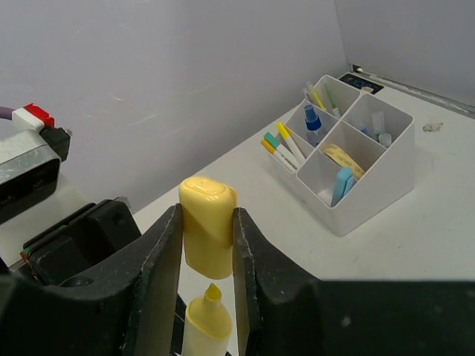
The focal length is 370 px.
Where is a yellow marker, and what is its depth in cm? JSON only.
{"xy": [332, 150], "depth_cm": 51.1}
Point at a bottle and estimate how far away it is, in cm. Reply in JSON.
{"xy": [208, 322], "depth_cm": 16.1}
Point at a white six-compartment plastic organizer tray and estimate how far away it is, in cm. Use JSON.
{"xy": [388, 179], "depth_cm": 49.8}
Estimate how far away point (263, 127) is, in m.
0.855
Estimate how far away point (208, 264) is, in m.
0.148
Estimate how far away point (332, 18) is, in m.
0.788
